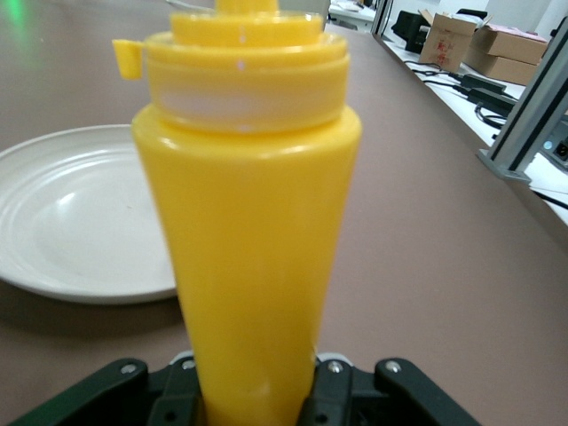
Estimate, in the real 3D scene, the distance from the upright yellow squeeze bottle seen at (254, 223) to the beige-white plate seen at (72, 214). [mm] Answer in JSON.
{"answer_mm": 221}

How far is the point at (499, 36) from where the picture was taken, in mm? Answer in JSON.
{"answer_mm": 965}

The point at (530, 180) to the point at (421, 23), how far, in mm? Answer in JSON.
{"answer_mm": 856}

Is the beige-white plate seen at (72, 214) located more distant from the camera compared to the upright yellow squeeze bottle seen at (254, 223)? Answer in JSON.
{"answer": true}

